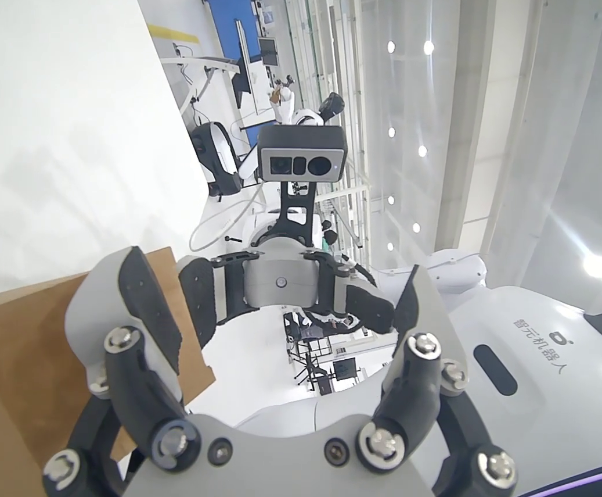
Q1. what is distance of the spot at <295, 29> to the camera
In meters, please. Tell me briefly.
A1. Estimated at 5.63 metres.

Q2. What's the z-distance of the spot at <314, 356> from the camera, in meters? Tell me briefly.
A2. Roughly 5.66 metres from the viewpoint.

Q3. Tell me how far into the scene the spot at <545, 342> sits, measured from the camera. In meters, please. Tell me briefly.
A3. 0.33 metres, roughly.

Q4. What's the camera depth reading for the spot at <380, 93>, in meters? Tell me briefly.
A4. 6.08 metres, roughly.

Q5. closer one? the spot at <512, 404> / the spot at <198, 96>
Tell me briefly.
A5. Closer: the spot at <512, 404>

